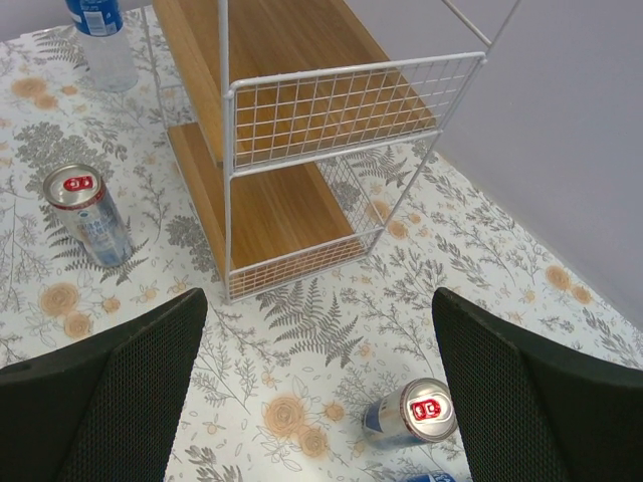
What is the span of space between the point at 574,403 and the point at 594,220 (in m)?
0.619

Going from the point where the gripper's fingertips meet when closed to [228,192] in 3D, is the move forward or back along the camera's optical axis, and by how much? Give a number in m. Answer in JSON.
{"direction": "forward", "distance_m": 0.137}

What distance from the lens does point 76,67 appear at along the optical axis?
0.631 m

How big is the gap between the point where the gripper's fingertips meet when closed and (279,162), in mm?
167

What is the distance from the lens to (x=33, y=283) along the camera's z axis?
45.2 centimetres

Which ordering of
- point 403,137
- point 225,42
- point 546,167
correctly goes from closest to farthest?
1. point 225,42
2. point 403,137
3. point 546,167

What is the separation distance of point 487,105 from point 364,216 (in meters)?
0.263

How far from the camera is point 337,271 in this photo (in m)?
0.532

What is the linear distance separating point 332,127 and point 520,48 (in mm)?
389

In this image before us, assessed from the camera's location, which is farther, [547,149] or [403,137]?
[547,149]

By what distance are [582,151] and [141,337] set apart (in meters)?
0.614

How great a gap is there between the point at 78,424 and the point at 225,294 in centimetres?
42.3

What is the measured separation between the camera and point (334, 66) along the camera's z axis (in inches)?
13.64

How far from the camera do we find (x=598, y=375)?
0.069 metres

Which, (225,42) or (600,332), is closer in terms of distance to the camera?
(225,42)

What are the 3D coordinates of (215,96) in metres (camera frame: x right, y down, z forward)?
(-0.080, -0.112, 0.297)

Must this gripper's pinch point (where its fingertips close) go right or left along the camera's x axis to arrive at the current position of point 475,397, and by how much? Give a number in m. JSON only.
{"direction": "right", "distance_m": 0.043}

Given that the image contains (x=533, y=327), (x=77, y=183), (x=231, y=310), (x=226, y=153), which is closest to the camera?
(x=226, y=153)

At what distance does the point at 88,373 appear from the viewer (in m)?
0.075

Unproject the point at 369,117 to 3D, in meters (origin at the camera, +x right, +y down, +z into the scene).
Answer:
(0.035, -0.095, 0.293)

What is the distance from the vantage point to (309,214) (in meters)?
0.554

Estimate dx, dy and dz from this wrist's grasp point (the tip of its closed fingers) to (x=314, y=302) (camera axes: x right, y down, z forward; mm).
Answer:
(-7, 54, 355)

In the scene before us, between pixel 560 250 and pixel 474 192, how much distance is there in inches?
6.36

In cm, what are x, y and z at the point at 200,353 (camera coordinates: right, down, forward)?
(-13.8, 12.4, 44.8)

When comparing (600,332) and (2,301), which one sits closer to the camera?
(2,301)

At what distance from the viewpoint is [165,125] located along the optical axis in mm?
590

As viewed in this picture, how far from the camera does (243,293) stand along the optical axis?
1.584ft
